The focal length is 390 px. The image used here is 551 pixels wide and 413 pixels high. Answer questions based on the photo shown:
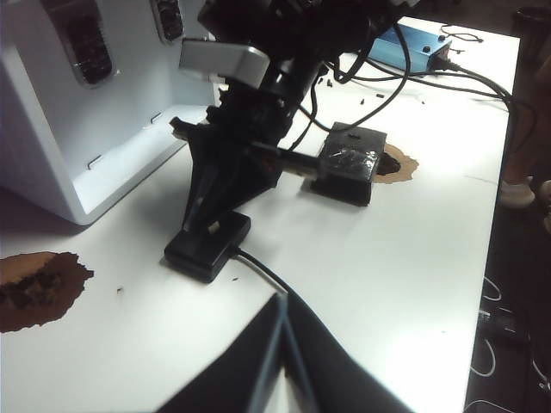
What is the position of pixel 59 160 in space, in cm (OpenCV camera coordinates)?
(-18.8, -4.0, 33.1)

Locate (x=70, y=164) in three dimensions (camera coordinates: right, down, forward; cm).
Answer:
(-21.5, -4.3, 39.6)

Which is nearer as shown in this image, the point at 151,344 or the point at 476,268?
the point at 151,344

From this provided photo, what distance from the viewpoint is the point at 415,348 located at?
0.312m

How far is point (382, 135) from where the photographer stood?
0.475 metres

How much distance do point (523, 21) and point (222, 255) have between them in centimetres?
271.6

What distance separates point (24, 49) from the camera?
0.936 feet

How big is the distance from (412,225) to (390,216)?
24 mm

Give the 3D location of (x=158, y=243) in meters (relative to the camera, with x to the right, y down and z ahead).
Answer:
(-0.119, 0.034, 0.376)

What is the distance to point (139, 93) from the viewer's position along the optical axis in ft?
1.450

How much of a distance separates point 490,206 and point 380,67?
32.8 centimetres

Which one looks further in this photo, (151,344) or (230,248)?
(230,248)

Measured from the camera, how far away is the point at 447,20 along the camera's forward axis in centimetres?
260.9

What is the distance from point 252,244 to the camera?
0.379 meters

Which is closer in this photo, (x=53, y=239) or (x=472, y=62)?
(x=53, y=239)

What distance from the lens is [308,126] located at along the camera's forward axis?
51.8 centimetres

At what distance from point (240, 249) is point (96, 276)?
12.9 centimetres

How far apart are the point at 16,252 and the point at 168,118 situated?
225 millimetres

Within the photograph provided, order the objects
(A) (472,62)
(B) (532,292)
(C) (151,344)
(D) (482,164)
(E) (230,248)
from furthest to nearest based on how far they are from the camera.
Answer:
(B) (532,292) → (A) (472,62) → (D) (482,164) → (E) (230,248) → (C) (151,344)

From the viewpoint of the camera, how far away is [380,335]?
0.318m

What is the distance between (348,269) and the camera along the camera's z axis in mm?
363

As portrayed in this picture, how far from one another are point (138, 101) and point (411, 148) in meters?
0.338

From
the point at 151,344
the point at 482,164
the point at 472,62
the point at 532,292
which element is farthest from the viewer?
the point at 532,292
